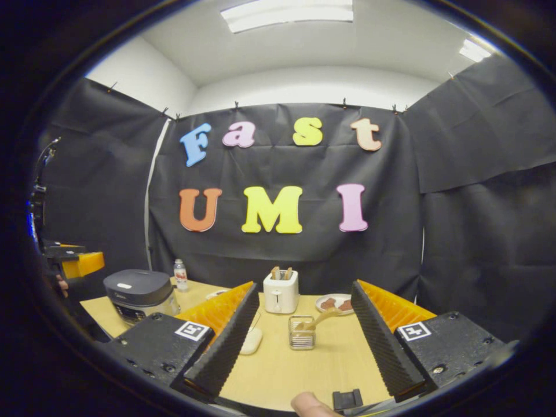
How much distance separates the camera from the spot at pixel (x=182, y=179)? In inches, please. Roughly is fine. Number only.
48
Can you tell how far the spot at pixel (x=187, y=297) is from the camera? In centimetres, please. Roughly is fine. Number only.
73
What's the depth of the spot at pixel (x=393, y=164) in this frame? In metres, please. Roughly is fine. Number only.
1.01
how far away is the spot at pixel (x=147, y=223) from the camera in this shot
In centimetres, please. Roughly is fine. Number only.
115
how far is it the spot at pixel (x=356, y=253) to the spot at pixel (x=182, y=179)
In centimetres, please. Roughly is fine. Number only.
129
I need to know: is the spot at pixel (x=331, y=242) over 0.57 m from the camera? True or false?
true
